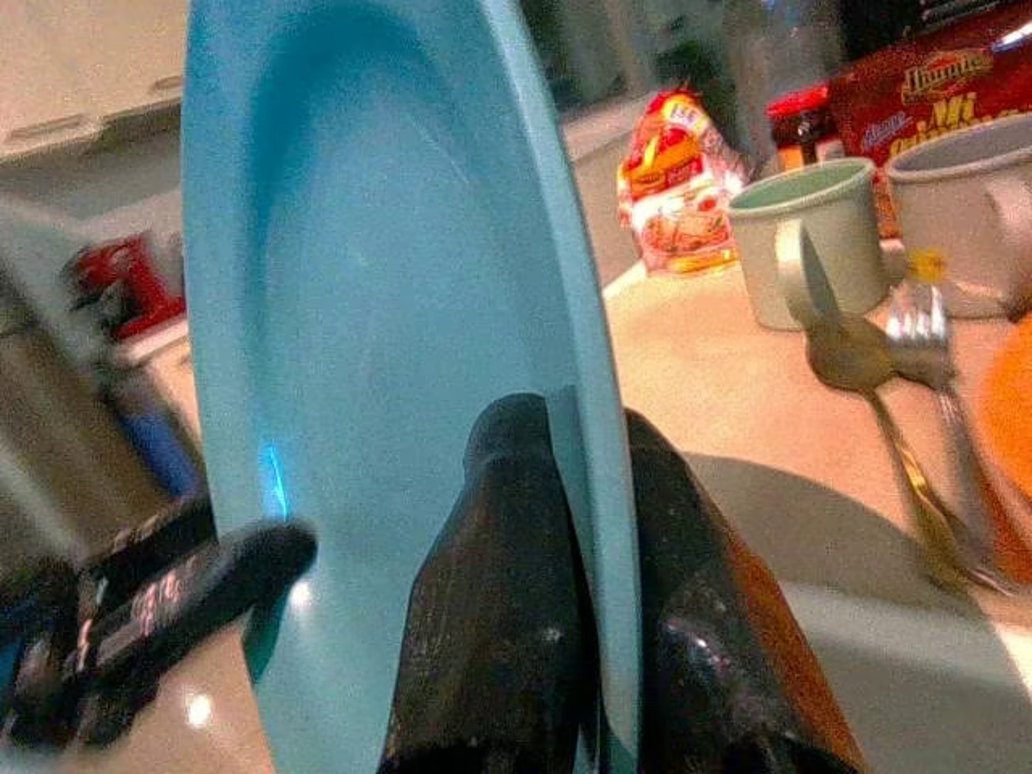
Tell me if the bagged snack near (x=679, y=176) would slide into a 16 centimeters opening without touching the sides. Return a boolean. true
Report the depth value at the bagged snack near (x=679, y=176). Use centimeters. Roughly 53.8 centimeters from the viewpoint.
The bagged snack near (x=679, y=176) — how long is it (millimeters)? About 156 millimeters, I think.
